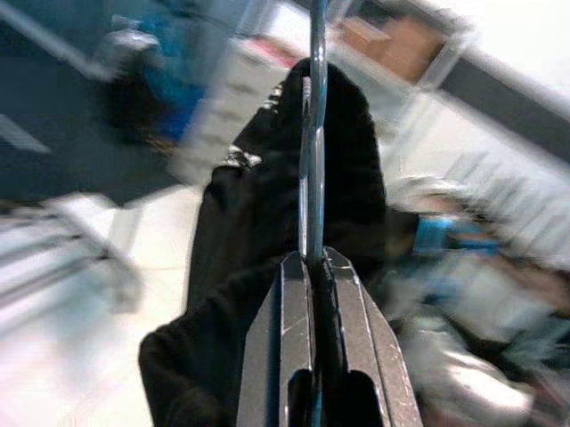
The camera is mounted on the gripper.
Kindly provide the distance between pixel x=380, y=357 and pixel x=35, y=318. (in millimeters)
about 1070mm
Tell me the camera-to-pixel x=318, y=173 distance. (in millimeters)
about 106mm
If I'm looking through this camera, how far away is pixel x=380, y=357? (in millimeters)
about 68mm
